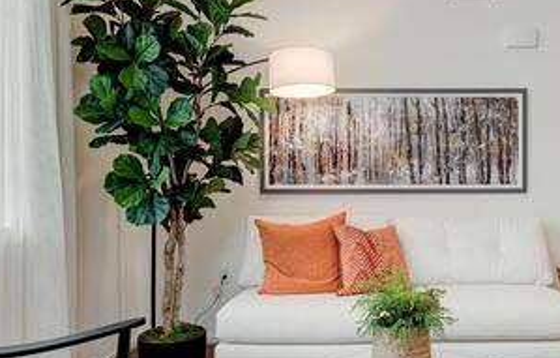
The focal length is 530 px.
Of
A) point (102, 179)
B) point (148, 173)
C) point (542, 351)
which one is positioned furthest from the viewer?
point (102, 179)

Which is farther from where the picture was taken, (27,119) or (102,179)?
(102,179)

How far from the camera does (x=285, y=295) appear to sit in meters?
2.96

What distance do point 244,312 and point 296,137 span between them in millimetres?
1359

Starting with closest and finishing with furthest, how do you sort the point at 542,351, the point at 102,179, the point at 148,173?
1. the point at 542,351
2. the point at 148,173
3. the point at 102,179

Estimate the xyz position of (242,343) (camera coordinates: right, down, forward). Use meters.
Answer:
(-0.16, 0.82, 2.71)

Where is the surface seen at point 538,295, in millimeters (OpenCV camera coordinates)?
(1384, 621, 2616)

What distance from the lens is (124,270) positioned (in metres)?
3.68

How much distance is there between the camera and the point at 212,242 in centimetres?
377

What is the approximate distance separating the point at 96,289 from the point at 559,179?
3.02 m

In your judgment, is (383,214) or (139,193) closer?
(139,193)

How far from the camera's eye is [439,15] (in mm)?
3520

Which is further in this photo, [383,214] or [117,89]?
[383,214]

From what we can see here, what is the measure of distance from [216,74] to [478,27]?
1.82 metres

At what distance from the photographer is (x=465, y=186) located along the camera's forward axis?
346 centimetres

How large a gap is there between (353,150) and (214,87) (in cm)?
108

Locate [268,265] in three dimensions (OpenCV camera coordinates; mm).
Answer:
(-38, 492, 3084)

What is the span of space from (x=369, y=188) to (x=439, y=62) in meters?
0.99

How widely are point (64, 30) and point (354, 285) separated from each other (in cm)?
200

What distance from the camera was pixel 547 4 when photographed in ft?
11.1

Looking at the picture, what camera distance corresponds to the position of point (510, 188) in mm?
3403

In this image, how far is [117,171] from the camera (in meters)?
2.87

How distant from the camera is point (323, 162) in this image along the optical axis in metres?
3.62
